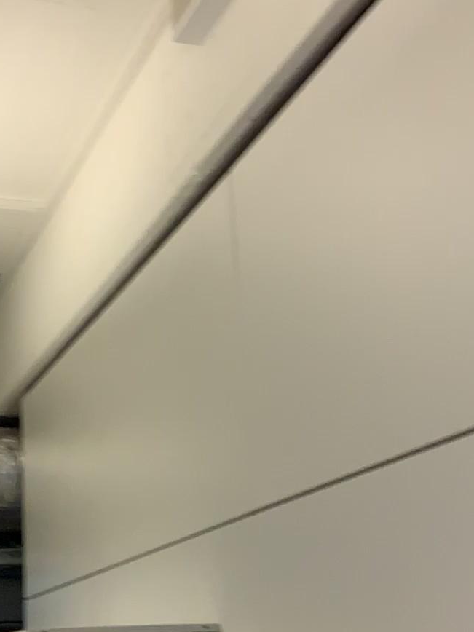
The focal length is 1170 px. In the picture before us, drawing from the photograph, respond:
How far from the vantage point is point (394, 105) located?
216 centimetres

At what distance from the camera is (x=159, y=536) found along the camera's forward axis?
10.6 feet

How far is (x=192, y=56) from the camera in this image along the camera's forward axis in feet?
10.2

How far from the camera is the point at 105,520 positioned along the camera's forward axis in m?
3.71

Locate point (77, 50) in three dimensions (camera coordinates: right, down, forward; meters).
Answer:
(-0.46, -0.76, 3.35)

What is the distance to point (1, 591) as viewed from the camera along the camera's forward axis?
16.0 ft

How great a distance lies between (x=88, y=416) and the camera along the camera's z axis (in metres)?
3.92

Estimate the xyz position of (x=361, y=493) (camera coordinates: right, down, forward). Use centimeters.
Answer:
(23, 33, 218)

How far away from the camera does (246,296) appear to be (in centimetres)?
275

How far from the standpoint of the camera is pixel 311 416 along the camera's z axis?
239cm

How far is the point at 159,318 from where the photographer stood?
3303 millimetres

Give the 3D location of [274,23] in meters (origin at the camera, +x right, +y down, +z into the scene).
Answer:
(0.08, -0.65, 2.63)
